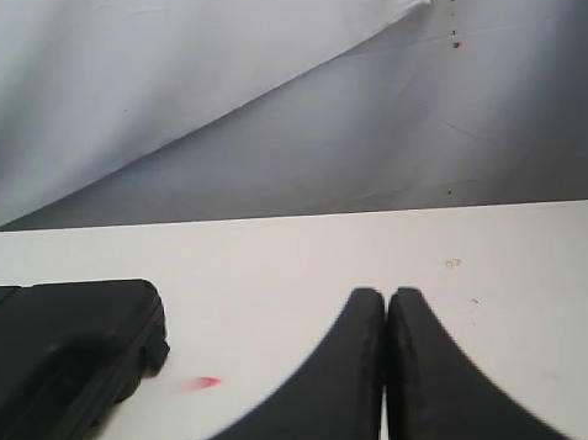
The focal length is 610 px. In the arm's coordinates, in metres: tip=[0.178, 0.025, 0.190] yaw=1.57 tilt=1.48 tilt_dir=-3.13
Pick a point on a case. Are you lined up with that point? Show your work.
Case: at (57, 360)
Going straight down, the gripper lands: below the image
Error right in the image ≈ -0.229 m
Error up in the image ≈ 0.235 m
Image right, in the arm's axes = (cos(yaw), sin(yaw)) = (cos(1.57), sin(1.57)) = (0.001, 1.000)
Image up, in the arm's axes = (-sin(yaw), cos(yaw)) = (-1.000, 0.001)
Move = error right × image right + error up × image up = -0.229 × (0.001, 1.000) + 0.235 × (-1.000, 0.001) = (-0.235, -0.229) m
Goal = tip + move = (0.178, 0.025) + (-0.235, -0.229) = (-0.057, -0.204) m
Distance to move = √((-0.235)² + (-0.229)²) = 0.328 m
Lined up (within 0.02 m)? 0.328 ≥ 0.02, so no
